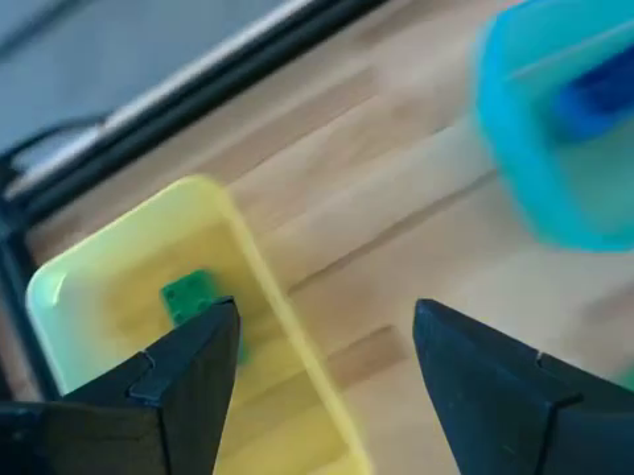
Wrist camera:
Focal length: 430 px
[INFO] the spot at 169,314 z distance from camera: 26cm
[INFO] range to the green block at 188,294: 26cm
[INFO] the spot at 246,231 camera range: 27cm
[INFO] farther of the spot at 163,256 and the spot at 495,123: the spot at 163,256
